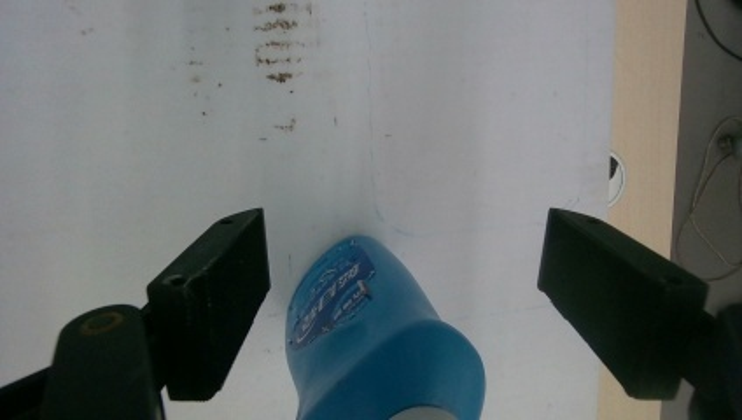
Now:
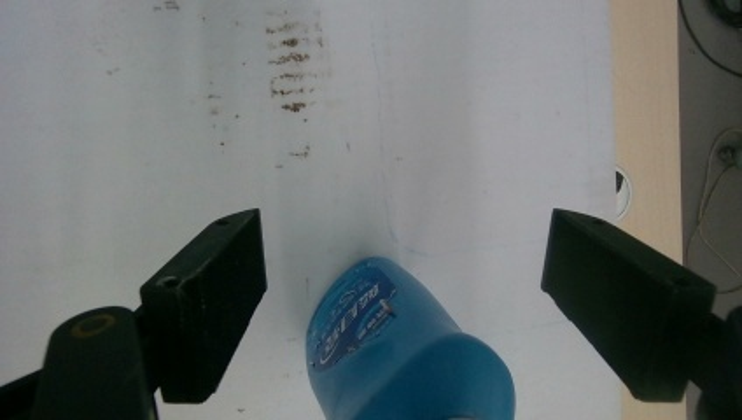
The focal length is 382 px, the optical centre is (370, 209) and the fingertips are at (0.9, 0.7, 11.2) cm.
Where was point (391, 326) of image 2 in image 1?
[365, 308]
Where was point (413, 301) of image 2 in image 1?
[391, 284]
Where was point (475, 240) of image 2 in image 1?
[462, 222]
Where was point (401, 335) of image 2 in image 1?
[375, 318]
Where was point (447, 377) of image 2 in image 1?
[415, 363]
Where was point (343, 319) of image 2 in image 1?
[322, 298]
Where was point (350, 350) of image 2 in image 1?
[325, 331]
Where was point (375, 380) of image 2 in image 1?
[344, 363]
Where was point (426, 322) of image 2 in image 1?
[400, 307]
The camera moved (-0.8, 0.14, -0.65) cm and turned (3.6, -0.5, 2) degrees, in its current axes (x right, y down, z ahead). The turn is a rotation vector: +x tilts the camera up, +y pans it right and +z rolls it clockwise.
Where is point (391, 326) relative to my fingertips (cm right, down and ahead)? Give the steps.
In image 1: (365, 308)
Lens distortion: small
Without the rotation = (365, 308) rotated by (-3.6, 0.5, -2) degrees = (372, 334)
Shift in x = 372 − 391 = -19 px
Pixels from centre = 372 − 370 = 2 px
Depth = (focal length × move right − pixels from centre × move ahead) ÷ shift = (382 × (-0.8) − 2 × (-0.65)) ÷ (-19) = (-305.6 − (-1.3)) ÷ (-19) = -304.3 ÷ (-19) = 16.0 cm
Right of the camera = (x − centre x) × depth ÷ focal length = (391 − 370) × 16.0 ÷ 382 = 0.9 cm
Down from the camera = (y − centre y) × depth ÷ focal length = (326 − 209) × 16.0 ÷ 382 = 4.9 cm
Offset = (right, down, depth) − fingertips = (0.9, 4.9, 16.0) − (0.9, 0.7, 11.2) = (0.0, 4.2, 4.8) cm
If I closed now, would that point be between the fingertips? no
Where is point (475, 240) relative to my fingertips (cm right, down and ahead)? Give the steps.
In image 1: (462, 222)
Lens distortion: small
Without the rotation = (462, 222) rotated by (-3.6, 0.5, -2) degrees = (467, 243)
Shift in x = 467 − 475 = -8 px, too small to triangulate
Depth ≈ 30.2 cm
Right of the camera = (x − centre x) × depth ÷ focal length = (475 − 370) × 30.2 ÷ 382 = 8.3 cm
Down from the camera = (y − centre y) × depth ÷ focal length = (240 − 209) × 30.2 ÷ 382 = 2.5 cm
Offset = (right, down, depth) − fingertips = (8.3, 2.5, 30.2) − (0.9, 0.7, 11.2) = (7.4, 1.8, 19.0) cm
If I closed now, would that point be between the fingertips? no
